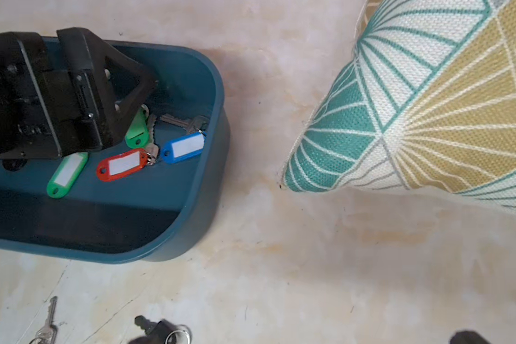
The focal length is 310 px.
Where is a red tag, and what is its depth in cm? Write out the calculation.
Location: (116, 167)
Endpoints: (97, 173), (149, 157)
Size in pixels = sqrt((149 - 97)**2 + (173 - 157)**2) = 54 px
True size ~ 5.3 cm
Depth = focal length * true size / size in pixels = 310 * 5.3 / 54 = 30.4 cm
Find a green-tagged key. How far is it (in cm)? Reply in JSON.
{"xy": [57, 184], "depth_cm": 28.3}
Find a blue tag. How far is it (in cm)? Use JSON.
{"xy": [186, 145], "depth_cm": 29.1}
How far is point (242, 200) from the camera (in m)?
0.274
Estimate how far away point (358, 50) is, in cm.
18.5
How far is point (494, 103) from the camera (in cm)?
15.7
